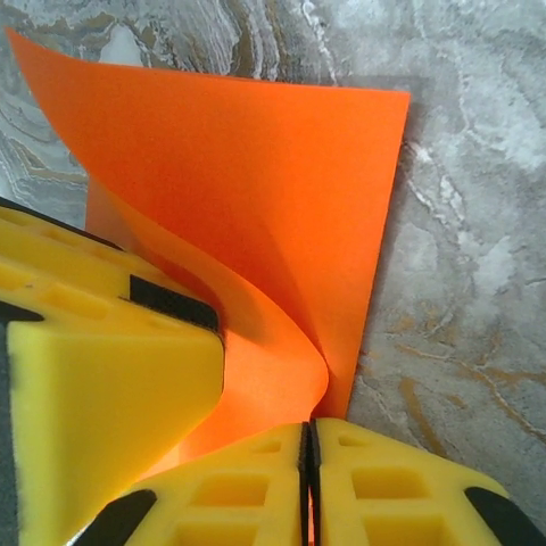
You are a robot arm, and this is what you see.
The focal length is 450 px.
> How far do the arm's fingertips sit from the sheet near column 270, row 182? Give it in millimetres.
55
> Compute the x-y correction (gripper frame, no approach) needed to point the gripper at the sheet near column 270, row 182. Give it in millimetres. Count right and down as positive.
[-8, -50]
